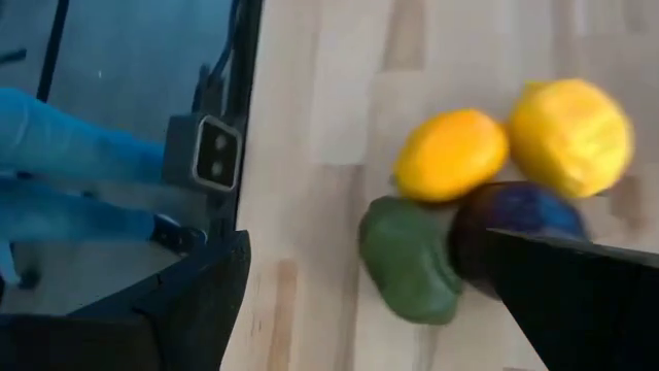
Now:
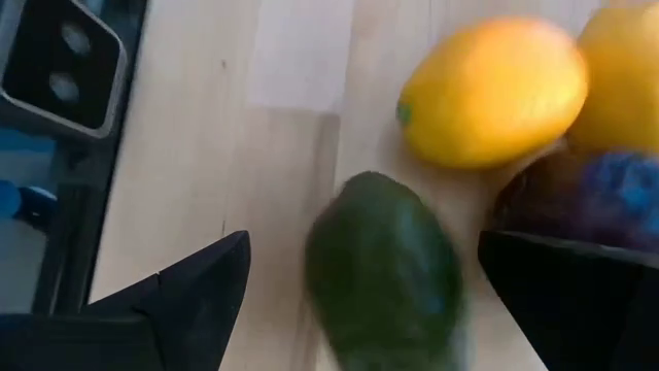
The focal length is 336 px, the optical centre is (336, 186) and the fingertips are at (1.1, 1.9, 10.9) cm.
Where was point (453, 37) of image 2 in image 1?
[422, 125]
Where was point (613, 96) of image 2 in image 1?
[526, 148]
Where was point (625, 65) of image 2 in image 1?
[529, 132]
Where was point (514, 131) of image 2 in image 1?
[456, 180]
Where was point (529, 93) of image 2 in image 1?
[465, 158]
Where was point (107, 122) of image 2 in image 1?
[234, 182]
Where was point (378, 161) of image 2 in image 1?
[390, 189]
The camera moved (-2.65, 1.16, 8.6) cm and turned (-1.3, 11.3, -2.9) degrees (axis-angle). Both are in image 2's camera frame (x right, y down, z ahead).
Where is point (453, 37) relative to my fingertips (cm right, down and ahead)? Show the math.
In image 1: (422, 125)
Lens distortion: small
With the camera's turn undone = (422, 125) rotated by (1.3, -11.3, 2.9) degrees = (357, 122)
Shift in x = 357 - 453 = -96 px
Pixels from centre = 357 - 336 = 21 px
Depth = (focal length · move right - pixels from centre · move ahead) / shift = (336 · (-2.65) - 21 · 8.6) / (-96) = (-890.4 - 180.6) / (-96) = -1071 / (-96) = 11.2 cm
Right of the camera = (x - centre x) · depth / focal length = (453 - 336) · 11.2 / 336 = 3.9 cm
Down from the camera = (y - centre y) · depth / focal length = (37 - 186) · 11.2 / 336 = -5.0 cm
Offset = (right, down, depth) - fingertips = (3.9, -5.0, 11.2) - (1.1, 1.9, 10.9) = (2.8, -6.9, 0.3) cm
Would the fingertips close on that exact spot? no
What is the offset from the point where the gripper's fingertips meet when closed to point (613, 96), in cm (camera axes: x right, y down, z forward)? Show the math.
In image 1: (526, 148)
Lens distortion: small
With the camera's turn undone = (526, 148) rotated by (1.3, -11.3, 2.9) degrees = (448, 151)
Shift in x = 448 - 613 = -165 px
Pixels from centre = 448 - 336 = 112 px
Depth = (focal length · move right - pixels from centre · move ahead) / shift = (336 · (-2.65) - 112 · 8.6) / (-165) = (-890.4 - 963.2) / (-165) = -1853.6 / (-165) = 11.2 cm
Right of the camera = (x - centre x) · depth / focal length = (613 - 336) · 11.2 / 336 = 9.2 cm
Down from the camera = (y - centre y) · depth / focal length = (96 - 186) · 11.2 / 336 = -3.0 cm
Offset = (right, down, depth) - fingertips = (9.2, -3.0, 11.2) - (1.1, 1.9, 10.9) = (8.1, -4.9, 0.3) cm
Would the fingertips close on that exact spot? no
